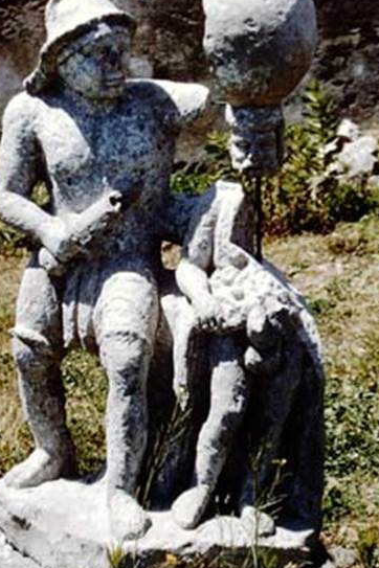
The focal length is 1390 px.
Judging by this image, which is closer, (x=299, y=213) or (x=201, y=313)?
(x=201, y=313)

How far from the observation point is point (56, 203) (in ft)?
12.1

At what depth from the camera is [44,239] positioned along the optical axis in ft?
11.8

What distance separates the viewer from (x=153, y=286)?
142 inches

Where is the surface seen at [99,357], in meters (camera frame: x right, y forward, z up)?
(-0.23, 3.63, -0.19)

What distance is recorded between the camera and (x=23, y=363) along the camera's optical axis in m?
3.71

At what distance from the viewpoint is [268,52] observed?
3306mm

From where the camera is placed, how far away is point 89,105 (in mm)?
3587

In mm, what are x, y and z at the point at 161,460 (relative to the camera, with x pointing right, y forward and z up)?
(-72, 3602, -457)

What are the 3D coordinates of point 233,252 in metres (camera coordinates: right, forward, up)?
(0.11, 3.51, 0.08)

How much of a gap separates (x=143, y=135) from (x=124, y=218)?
0.22 m

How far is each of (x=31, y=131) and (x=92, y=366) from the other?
222 centimetres

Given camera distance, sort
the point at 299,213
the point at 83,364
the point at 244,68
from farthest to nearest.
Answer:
the point at 299,213 → the point at 83,364 → the point at 244,68

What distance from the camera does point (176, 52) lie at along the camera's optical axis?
8.08 m

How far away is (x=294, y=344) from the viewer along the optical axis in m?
3.55

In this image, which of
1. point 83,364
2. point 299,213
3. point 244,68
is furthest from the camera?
point 299,213

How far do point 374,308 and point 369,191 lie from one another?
4.43 feet

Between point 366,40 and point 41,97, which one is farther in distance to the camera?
point 366,40

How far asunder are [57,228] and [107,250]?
0.14 m

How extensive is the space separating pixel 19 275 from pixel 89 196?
11.3 ft

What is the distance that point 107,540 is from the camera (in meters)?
3.54

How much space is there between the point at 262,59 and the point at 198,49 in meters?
4.84

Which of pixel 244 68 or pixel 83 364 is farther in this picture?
pixel 83 364
